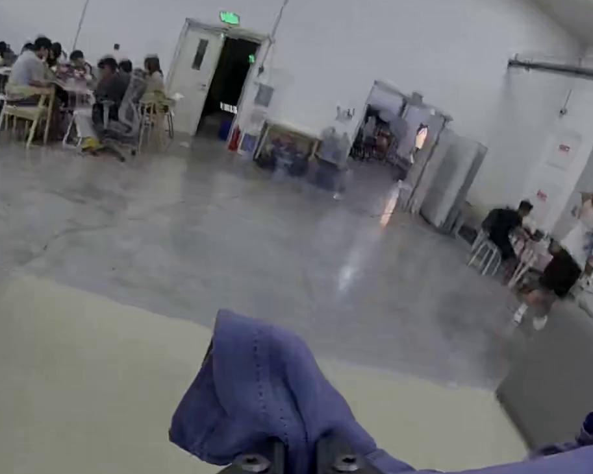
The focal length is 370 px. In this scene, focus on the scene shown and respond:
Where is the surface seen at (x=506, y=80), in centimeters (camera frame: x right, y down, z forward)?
(415.6, -325.0, 628.8)

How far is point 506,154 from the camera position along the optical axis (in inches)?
270.77

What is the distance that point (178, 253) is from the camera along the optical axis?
246.9 centimetres

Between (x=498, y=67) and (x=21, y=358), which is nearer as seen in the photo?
(x=21, y=358)

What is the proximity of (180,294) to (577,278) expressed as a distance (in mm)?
4046

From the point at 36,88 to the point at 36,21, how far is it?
11.583 ft

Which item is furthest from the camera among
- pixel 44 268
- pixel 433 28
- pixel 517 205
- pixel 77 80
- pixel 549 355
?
pixel 517 205

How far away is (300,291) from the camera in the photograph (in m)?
2.594

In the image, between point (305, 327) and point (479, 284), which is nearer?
point (305, 327)

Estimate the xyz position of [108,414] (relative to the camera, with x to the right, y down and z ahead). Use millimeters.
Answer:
(-424, 387, 692)

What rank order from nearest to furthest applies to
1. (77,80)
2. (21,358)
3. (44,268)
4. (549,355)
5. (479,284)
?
(21,358) < (549,355) < (44,268) < (77,80) < (479,284)

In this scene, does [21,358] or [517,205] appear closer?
[21,358]

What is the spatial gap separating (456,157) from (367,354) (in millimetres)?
5266

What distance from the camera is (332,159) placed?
603.6 cm

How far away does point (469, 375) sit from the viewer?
2.333 meters

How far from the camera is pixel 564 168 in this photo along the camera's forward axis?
6206mm

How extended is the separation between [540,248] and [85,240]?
5.279 metres

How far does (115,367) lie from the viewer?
824mm

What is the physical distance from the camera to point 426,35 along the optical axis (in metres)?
5.930

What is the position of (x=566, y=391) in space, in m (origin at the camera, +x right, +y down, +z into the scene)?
(0.908, 0.493, 0.947)

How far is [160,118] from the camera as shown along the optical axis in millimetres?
5429

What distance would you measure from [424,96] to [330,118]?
72.42 inches

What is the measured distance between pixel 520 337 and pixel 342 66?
5120 millimetres
